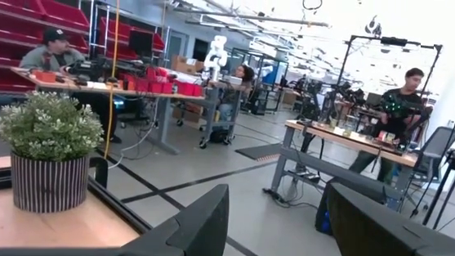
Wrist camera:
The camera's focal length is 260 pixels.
Prompt: What is the true length of the potted plant, not its size in pixels? Tell me briefly.
Response: Best guess, 23.8 centimetres.

Prompt: Tell me the distance between the camera and the potted plant. Answer in a sentence.
Response: I'd say 47.2 centimetres.

